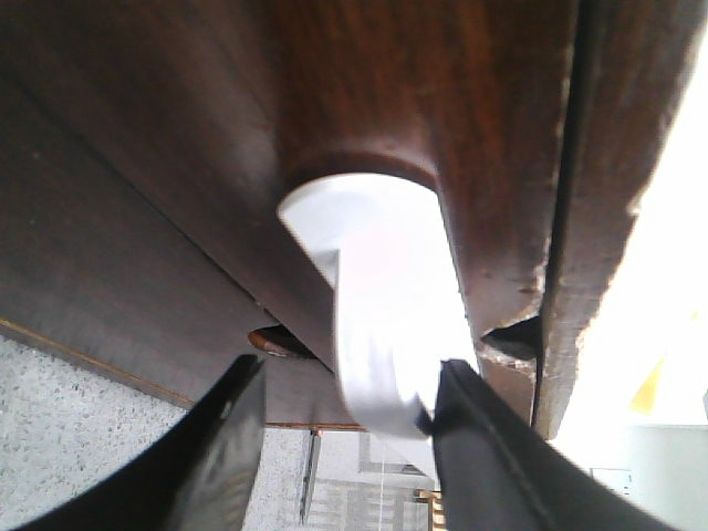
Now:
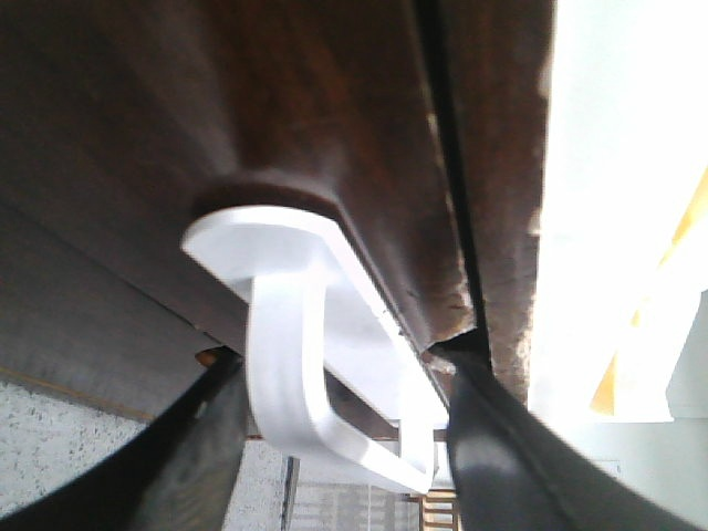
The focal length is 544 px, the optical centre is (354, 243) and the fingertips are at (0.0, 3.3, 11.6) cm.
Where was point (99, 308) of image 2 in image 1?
[167, 279]
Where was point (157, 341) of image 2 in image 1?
[215, 317]
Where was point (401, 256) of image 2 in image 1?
[487, 234]
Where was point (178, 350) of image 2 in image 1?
[233, 327]
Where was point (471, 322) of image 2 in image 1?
[537, 309]
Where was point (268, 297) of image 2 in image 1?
[348, 272]
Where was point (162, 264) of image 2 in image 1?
[244, 236]
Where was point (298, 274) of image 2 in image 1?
[382, 249]
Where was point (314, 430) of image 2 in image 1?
[399, 403]
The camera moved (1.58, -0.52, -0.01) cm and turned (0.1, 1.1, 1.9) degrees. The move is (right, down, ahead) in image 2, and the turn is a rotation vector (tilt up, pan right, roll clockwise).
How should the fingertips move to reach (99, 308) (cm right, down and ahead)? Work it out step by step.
Same point in image 1: (167, 279)
Lens distortion: small
With the camera's turn undone = (167, 279) rotated by (-0.1, -1.1, -1.9) degrees = (157, 287)
Parallax in x = 157 - 99 = 58 px
Pixels from centre = 157 - 354 = -197 px
Depth = (focal length * move right - pixels from centre * move ahead) / parallax = (544 * 1.58 - (-197) * (-0.01)) / 58 = (859.52 - 1.97) / 58 = 857.55 / 58 = 14.8 cm
Right of the camera = (x - centre x) * depth / focal length = (99 - 354) * 14.8 / 544 = -6.9 cm
Down from the camera = (y - centre y) * depth / focal length = (308 - 243) * 14.8 / 544 = 1.8 cm
From the fingertips = (right, down, depth) - fingertips = (-6.9, 1.8, 14.8) - (0.0, 3.3, 11.6) = (-6.9, -1.5, 3.2) cm
Between the fingers? no
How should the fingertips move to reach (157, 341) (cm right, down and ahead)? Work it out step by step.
Same point in image 1: (215, 317)
Lens distortion: small
With the camera's turn undone = (215, 317) rotated by (-0.1, -1.1, -1.9) degrees = (206, 323)
Parallax in x = 206 - 157 = 49 px
Pixels from centre = 206 - 354 = -148 px
Depth = (focal length * move right - pixels from centre * move ahead) / parallax = (544 * 1.58 - (-148) * (-0.01)) / 49 = (859.52 - 1.48) / 49 = 858.04 / 49 = 17.5 cm
Right of the camera = (x - centre x) * depth / focal length = (157 - 354) * 17.5 / 544 = -6.3 cm
Down from the camera = (y - centre y) * depth / focal length = (341 - 243) * 17.5 / 544 = 3.2 cm
From the fingertips = (right, down, depth) - fingertips = (-6.3, 3.2, 17.5) - (0.0, 3.3, 11.6) = (-6.3, -0.1, 5.9) cm
Between the fingers? no
